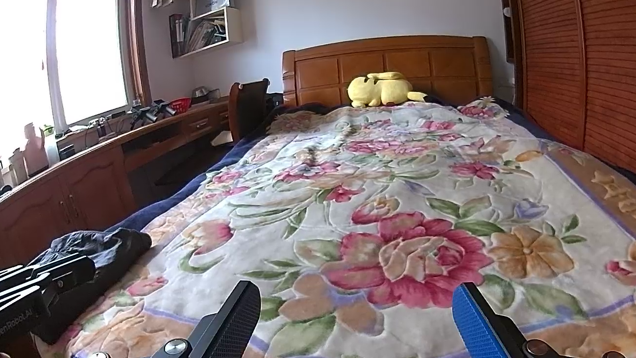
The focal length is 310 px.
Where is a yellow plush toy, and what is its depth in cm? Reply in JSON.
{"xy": [373, 90], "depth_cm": 164.5}
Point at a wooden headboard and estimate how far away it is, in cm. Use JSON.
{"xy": [450, 68], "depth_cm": 174.4}
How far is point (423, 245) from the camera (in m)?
0.51
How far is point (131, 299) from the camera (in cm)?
40.6
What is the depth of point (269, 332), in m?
0.34
